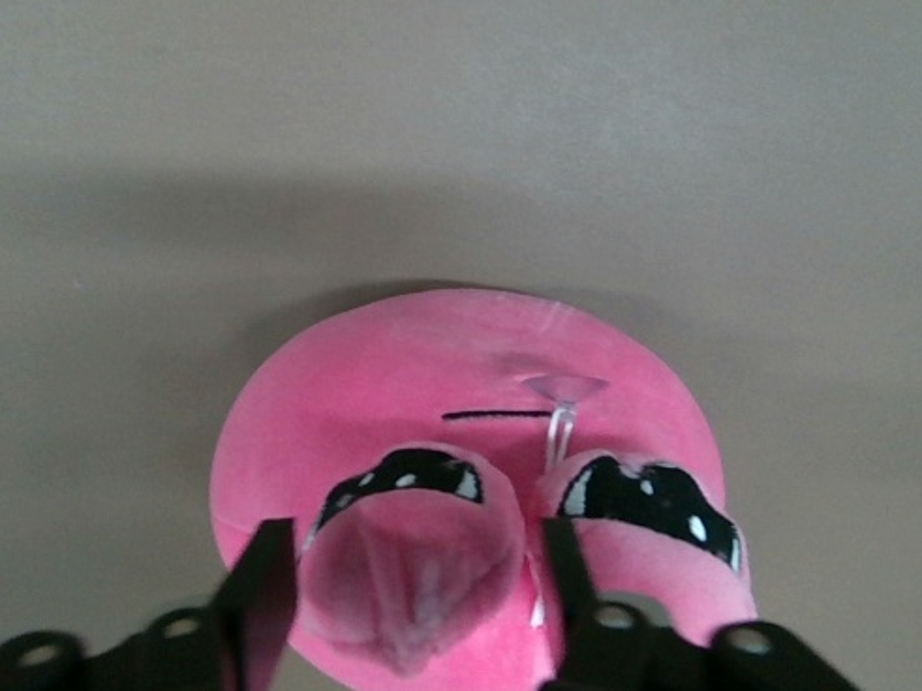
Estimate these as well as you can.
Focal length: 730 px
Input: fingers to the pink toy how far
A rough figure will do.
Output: 8 cm
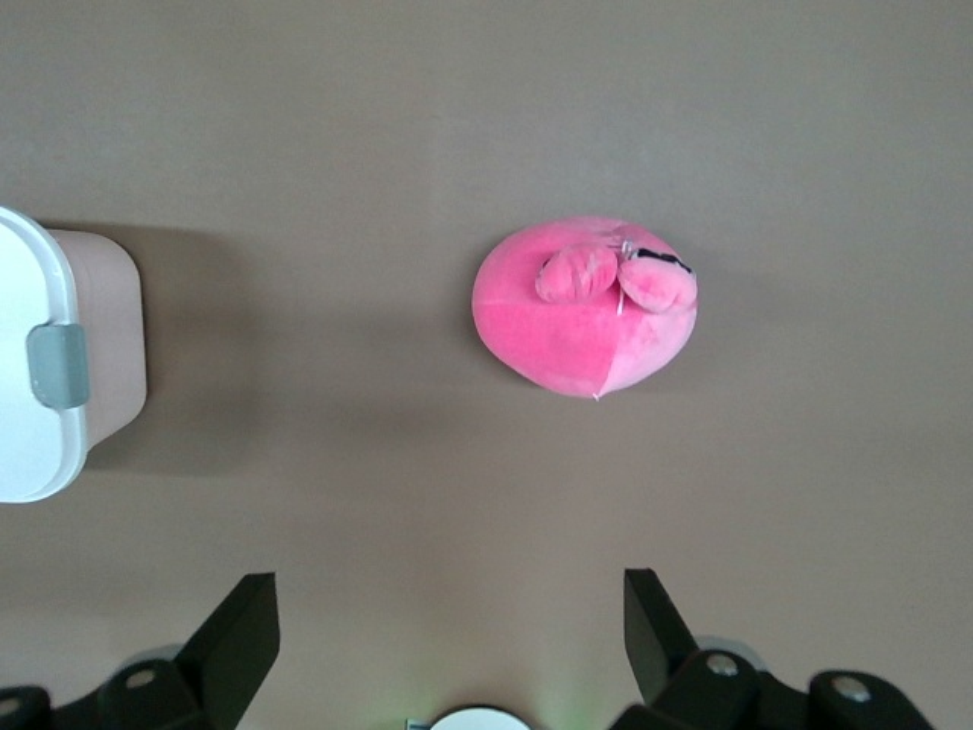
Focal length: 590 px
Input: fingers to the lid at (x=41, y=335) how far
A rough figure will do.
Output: 43 cm
